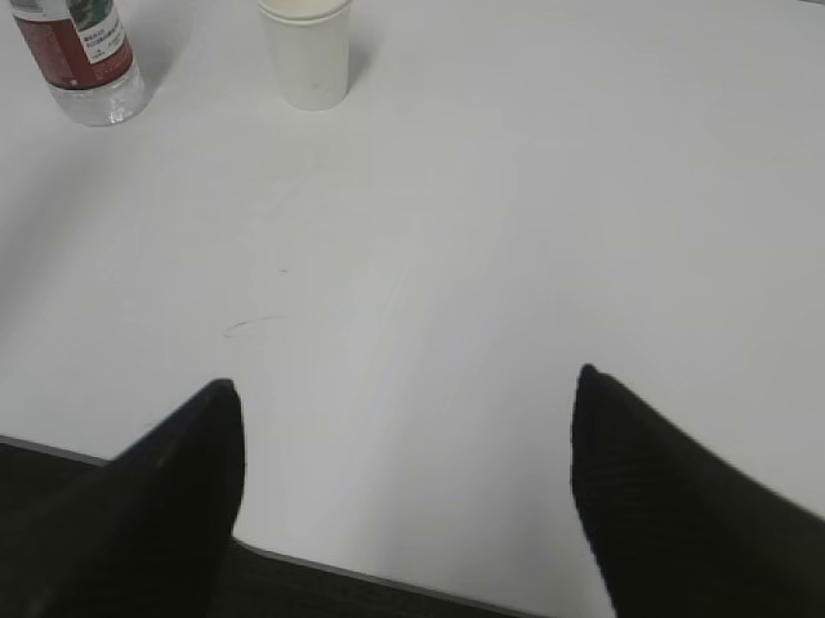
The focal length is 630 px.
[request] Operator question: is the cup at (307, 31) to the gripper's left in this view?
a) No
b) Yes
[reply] b) Yes
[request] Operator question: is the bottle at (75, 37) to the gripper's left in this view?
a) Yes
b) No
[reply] a) Yes
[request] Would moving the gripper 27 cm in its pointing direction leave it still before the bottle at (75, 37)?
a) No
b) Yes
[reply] b) Yes
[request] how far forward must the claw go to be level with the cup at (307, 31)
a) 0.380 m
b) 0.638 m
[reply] a) 0.380 m
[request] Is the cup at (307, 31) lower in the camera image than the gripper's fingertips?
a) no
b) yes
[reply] a) no
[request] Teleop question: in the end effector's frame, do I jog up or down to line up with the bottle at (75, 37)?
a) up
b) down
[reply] a) up
